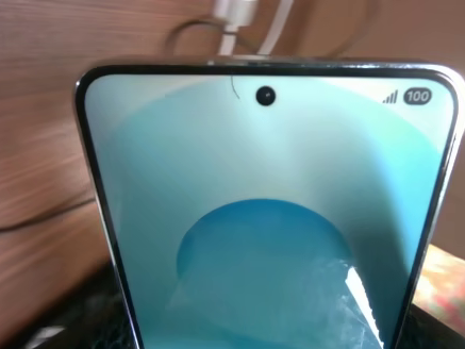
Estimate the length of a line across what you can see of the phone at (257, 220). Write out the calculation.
Actual size ~ 7.2 cm
Edges: (103, 220), (434, 220)
Size in the image = 434 - 103 = 331 px
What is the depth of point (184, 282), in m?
0.083
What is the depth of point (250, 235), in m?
0.076
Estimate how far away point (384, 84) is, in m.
0.061
